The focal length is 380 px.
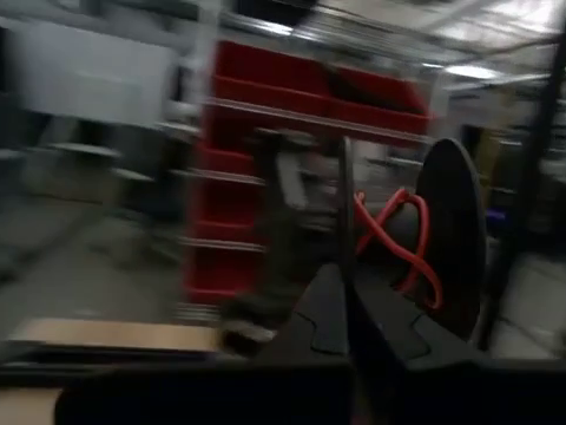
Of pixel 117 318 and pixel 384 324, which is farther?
pixel 117 318

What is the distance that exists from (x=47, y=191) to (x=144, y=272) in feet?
7.197

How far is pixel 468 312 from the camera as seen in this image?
12.8cm

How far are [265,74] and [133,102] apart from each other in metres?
2.963

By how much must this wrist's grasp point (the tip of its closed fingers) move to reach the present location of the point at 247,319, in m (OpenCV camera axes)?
(-0.047, 0.066, 0.200)

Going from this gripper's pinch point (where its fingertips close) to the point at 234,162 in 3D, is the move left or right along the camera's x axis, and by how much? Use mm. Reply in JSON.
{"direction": "left", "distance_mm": 237}

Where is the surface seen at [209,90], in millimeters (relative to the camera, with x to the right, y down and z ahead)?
(-321, -538, 1714)

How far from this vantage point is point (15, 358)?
1.805 ft

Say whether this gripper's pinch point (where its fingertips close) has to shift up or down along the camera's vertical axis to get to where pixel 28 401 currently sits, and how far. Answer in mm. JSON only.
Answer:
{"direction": "down", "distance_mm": 220}

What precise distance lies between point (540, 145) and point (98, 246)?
3.287 metres

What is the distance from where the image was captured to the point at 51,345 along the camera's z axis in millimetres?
594

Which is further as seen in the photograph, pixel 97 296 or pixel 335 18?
pixel 335 18

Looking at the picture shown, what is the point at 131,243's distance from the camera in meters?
3.368

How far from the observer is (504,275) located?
0.577 metres

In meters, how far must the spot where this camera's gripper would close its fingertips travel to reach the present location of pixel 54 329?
0.692

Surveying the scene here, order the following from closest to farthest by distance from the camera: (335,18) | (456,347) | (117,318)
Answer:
(456,347)
(117,318)
(335,18)

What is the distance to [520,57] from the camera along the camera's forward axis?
12.622 ft

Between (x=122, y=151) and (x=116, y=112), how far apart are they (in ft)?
4.938

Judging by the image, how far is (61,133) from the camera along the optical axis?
437.2 centimetres

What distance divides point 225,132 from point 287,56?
51.2 centimetres

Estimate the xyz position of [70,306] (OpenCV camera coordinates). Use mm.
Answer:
(-1202, 533, 2245)

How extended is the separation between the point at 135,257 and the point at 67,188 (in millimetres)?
1859

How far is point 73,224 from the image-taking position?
3.650m

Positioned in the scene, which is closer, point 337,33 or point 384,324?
point 384,324

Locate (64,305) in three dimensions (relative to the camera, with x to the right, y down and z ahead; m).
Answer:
(-1.237, 0.527, 2.249)

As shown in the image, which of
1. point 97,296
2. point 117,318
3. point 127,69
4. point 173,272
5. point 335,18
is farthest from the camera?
point 127,69

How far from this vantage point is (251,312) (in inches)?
12.06
